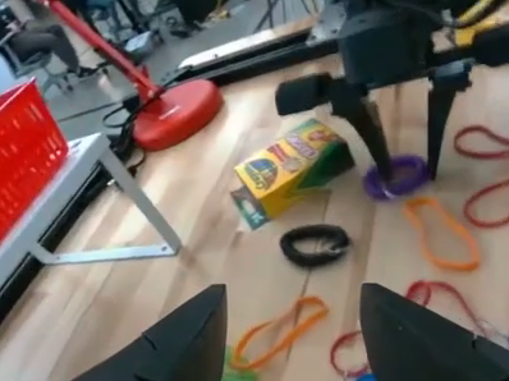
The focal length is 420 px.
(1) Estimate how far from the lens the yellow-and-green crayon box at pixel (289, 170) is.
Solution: approximately 37.9 cm
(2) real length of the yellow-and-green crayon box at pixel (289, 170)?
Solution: approximately 12.2 cm
